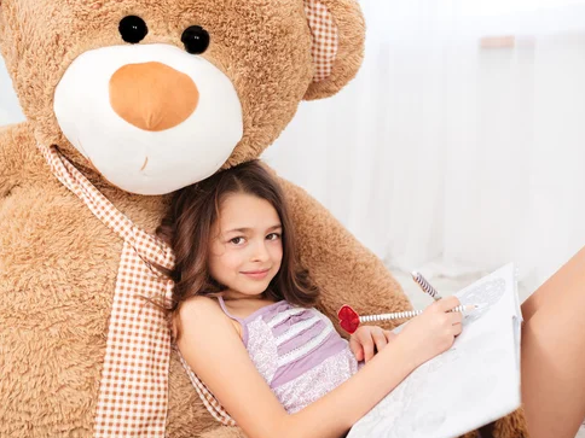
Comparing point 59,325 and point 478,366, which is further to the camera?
point 59,325

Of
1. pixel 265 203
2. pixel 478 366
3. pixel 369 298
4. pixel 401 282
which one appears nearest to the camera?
pixel 478 366

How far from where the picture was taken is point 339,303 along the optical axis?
1.04m

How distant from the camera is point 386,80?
1913mm

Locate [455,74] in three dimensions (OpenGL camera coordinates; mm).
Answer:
(414, 369, -1769)

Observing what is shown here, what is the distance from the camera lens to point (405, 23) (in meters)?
1.84

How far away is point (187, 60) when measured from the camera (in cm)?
71

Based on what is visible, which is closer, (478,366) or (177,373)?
(478,366)

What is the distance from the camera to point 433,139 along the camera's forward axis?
1.83 metres

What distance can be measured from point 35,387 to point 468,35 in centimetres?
138

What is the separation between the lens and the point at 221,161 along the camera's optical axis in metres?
0.77

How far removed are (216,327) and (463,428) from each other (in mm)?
342

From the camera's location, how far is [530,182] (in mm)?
1687

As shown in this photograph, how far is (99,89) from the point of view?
690 millimetres

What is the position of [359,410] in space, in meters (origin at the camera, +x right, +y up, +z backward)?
(0.07, -0.20, -0.74)

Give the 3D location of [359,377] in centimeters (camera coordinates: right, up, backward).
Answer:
(7, -17, -76)

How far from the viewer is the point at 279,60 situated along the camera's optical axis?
0.78m

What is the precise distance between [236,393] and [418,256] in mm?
1176

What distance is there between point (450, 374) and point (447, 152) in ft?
4.04

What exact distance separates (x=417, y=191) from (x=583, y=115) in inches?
18.3

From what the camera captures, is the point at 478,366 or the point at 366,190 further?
the point at 366,190

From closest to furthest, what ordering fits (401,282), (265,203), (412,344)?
(412,344) < (265,203) < (401,282)

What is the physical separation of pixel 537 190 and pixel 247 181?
1027 mm
